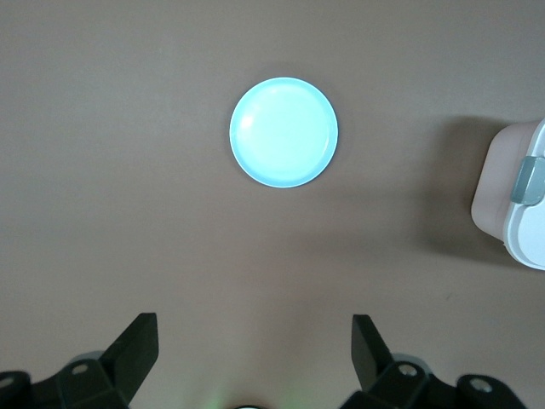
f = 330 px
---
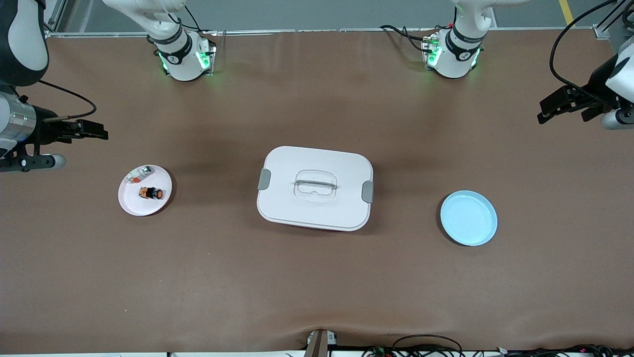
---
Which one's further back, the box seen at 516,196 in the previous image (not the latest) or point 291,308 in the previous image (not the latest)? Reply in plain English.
Point 291,308 in the previous image (not the latest) is deeper.
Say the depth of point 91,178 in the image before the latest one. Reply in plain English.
It's roughly 602 mm from the lens.
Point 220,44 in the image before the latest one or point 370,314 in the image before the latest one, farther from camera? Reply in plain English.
That's point 370,314 in the image before the latest one.
